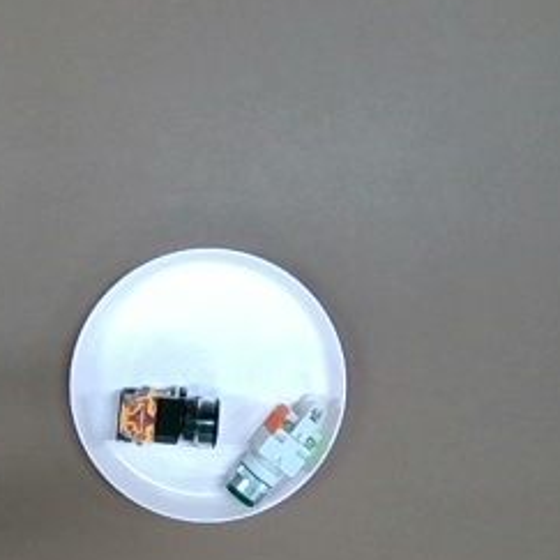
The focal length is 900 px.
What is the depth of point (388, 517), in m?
0.621
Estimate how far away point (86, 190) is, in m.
0.599
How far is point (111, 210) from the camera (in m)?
0.601
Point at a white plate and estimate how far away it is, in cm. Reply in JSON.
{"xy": [215, 321], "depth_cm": 60.4}
